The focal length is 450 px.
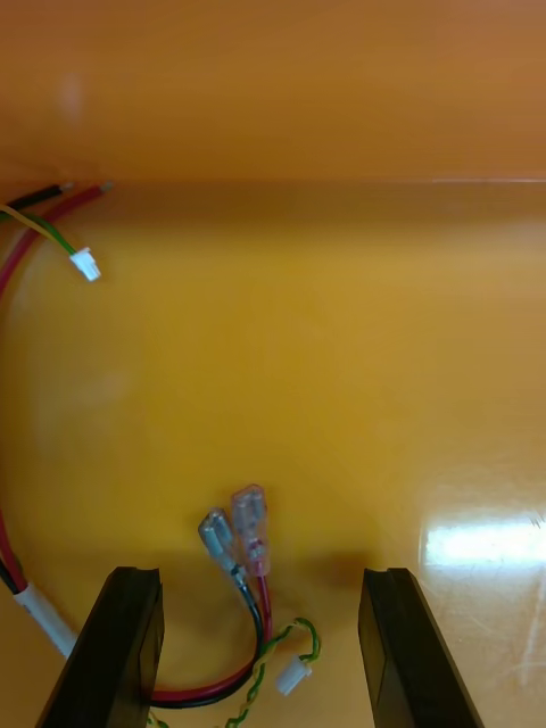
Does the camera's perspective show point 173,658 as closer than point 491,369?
No

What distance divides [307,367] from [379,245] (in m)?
0.029

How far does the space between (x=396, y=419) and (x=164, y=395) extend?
0.167 ft

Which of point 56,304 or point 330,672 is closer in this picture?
point 56,304

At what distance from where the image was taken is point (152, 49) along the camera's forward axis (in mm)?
78

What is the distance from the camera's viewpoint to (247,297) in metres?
0.091

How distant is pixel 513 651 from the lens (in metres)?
0.116

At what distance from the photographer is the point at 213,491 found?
10.3cm

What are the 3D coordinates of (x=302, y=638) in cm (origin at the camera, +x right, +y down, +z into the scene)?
(1.0, 7.1, 11.5)

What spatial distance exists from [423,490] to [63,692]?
0.261 feet

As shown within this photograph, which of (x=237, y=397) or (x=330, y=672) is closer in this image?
(x=237, y=397)

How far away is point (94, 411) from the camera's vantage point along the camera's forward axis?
98mm

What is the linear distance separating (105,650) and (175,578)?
3.3 cm

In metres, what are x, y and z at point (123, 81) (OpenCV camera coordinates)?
(-0.025, -0.051, 0.080)

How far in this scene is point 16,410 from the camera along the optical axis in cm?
9.8

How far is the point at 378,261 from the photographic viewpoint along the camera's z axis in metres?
0.089

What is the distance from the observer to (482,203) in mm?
86
